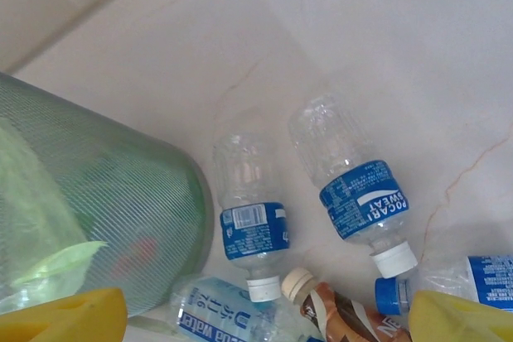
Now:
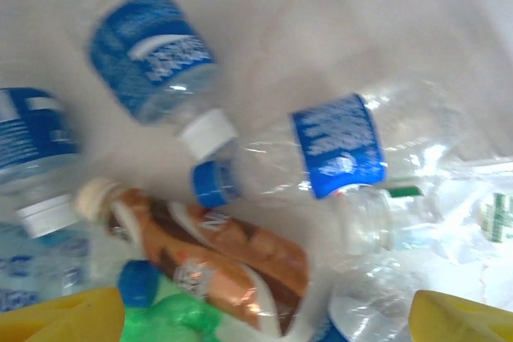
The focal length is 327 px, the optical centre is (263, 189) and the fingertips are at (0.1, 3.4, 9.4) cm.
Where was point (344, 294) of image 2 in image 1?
out of view
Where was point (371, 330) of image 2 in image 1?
out of view
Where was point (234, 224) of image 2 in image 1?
[404, 335]
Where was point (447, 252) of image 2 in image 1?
out of view
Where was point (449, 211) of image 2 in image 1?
out of view
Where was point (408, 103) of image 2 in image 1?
out of view
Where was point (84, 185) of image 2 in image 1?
[289, 272]
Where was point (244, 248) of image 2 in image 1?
out of view
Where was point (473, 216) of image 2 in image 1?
out of view
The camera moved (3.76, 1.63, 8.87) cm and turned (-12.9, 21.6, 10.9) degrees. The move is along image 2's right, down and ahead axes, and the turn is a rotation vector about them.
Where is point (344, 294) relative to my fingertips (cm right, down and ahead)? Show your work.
Same point in image 1: out of view, so can't triangulate
Depth by eye: about 22.9 cm
Right of the camera = (x - centre x) * depth / focal length = (344 - 263) * 22.9 / 327 = 5.7 cm
Down from the camera = (y - centre y) * depth / focal length = (294 - 189) * 22.9 / 327 = 7.4 cm
Offset = (right, down, depth) - fingertips = (5.7, 7.4, 22.9) - (0.1, 3.4, 9.4) = (5.6, 4.0, 13.5) cm
If I closed now, would that point be between the fingertips? no
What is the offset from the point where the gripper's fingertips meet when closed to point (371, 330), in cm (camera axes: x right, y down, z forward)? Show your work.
Same point in image 1: out of view, so can't triangulate
Depth by eye: about 19.8 cm
Right of the camera = (x - centre x) * depth / focal length = (371 - 263) * 19.8 / 327 = 6.5 cm
Down from the camera = (y - centre y) * depth / focal length = (330 - 189) * 19.8 / 327 = 8.5 cm
Offset = (right, down, depth) - fingertips = (6.5, 8.5, 19.8) - (0.1, 3.4, 9.4) = (6.4, 5.1, 10.4) cm
If I closed now, would that point be between the fingertips? no
